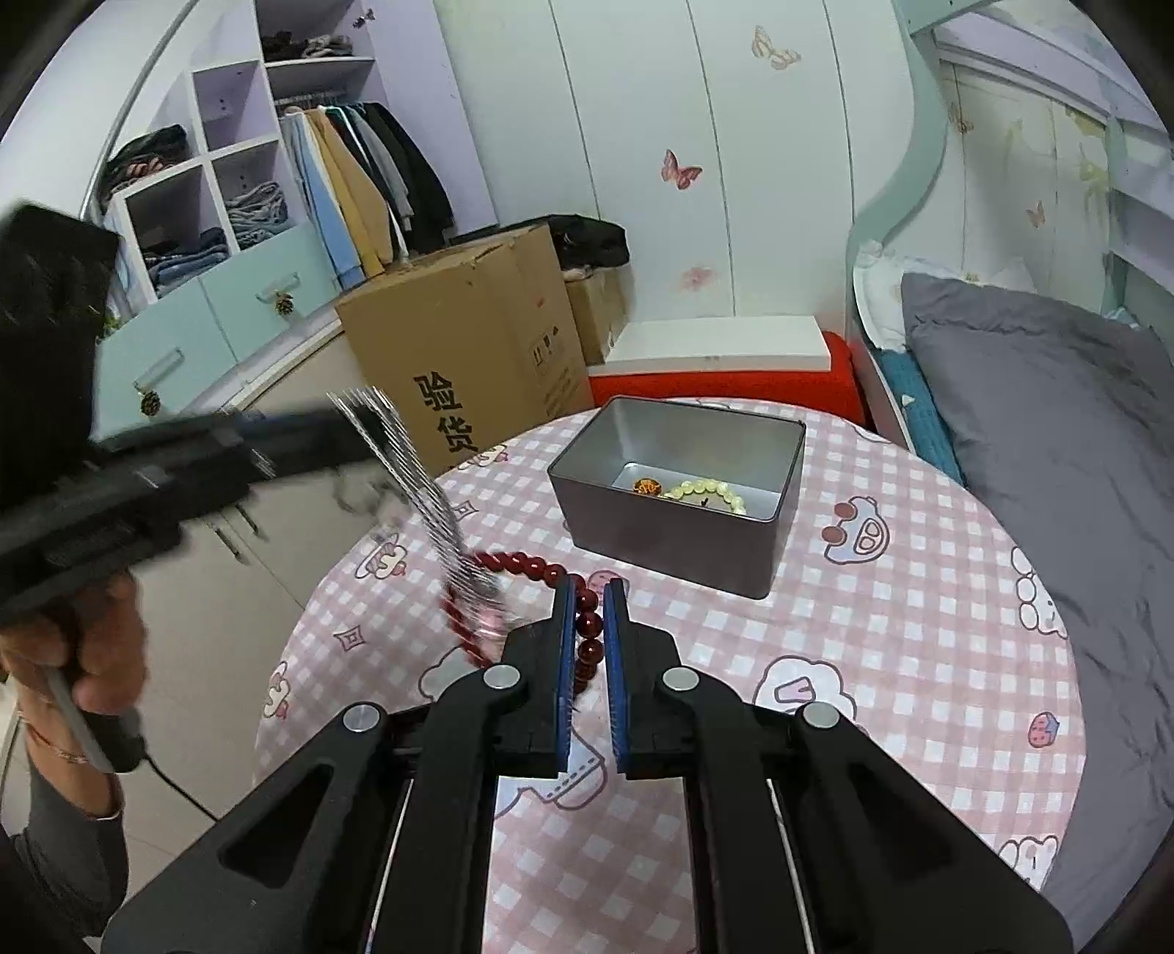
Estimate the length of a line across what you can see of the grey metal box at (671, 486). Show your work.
True size ~ 11.5 cm
Edges: (651, 569), (693, 404)
Size in the image = sqrt((693 - 651)**2 + (569 - 404)**2) = 170 px
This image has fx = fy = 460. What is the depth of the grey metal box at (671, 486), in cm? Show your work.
Depth = focal length * true size / size in the image = 460 * 11.5 / 170 = 31.1 cm
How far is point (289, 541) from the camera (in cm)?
86.1
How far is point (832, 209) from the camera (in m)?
1.015
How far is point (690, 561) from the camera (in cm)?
25.9
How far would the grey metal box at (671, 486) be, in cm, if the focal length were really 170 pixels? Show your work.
Depth = focal length * true size / size in the image = 170 * 11.5 / 170 = 11.5 cm
